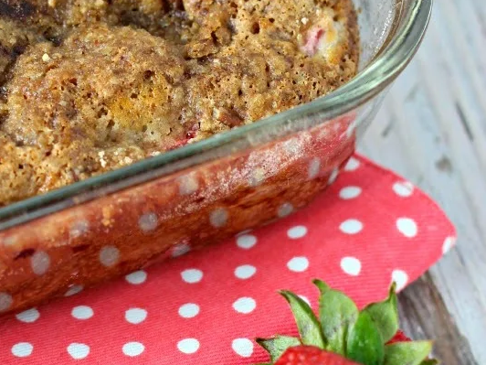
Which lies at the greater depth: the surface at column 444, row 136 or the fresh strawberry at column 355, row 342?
The surface at column 444, row 136, I'd say.
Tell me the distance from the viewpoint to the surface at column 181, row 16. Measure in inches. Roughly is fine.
It's 15 inches away.
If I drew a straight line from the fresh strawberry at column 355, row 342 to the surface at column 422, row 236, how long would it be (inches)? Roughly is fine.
It's about 3 inches.
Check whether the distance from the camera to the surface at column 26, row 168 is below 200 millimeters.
No.
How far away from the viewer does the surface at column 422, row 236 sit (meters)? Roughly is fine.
I'd say 0.40 meters.
